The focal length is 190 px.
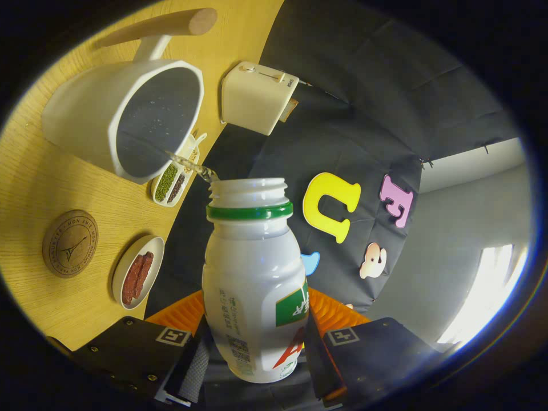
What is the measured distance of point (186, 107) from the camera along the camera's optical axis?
3.49 inches

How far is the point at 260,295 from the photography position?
6.9 cm

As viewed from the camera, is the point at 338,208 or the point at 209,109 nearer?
the point at 209,109

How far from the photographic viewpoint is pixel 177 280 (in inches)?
22.91

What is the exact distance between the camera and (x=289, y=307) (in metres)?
0.075

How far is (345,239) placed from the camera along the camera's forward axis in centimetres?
81.1

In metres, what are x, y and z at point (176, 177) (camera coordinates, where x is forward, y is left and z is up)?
(0.324, 0.187, 0.065)

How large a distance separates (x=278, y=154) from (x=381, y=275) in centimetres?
93.5

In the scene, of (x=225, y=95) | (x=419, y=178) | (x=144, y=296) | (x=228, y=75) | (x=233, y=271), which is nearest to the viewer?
(x=233, y=271)

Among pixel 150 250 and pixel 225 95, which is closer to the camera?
pixel 150 250

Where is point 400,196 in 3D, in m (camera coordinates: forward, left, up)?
(0.961, -0.779, 0.075)

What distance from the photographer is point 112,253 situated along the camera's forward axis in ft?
0.592

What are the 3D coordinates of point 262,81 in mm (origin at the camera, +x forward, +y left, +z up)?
(310, 18, 300)

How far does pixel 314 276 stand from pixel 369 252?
13.50 inches

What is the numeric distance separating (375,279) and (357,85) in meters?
1.207

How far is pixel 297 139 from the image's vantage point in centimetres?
76.7

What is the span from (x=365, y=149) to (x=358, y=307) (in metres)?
0.996

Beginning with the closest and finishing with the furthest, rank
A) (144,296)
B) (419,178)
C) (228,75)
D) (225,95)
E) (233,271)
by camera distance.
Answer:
(233,271) < (144,296) < (228,75) < (225,95) < (419,178)

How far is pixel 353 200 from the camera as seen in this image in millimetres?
837

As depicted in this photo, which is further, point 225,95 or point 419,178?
point 419,178

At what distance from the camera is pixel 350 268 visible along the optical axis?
814mm

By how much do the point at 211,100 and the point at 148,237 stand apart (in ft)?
1.145

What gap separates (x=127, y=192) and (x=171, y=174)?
0.114 m
